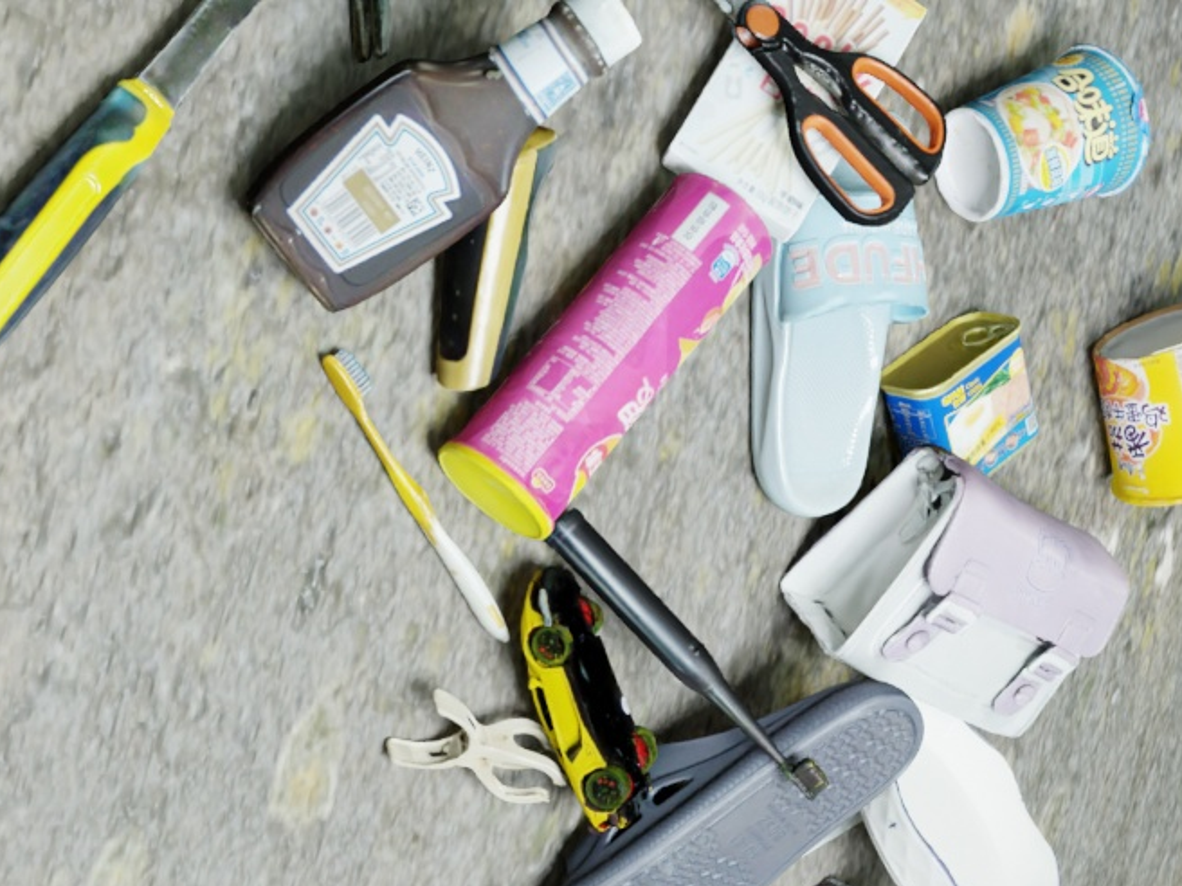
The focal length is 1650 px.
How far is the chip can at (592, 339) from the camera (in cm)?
88.9
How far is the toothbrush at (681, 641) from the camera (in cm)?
92.7
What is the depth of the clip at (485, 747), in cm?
91.1
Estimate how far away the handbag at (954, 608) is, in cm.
106.9
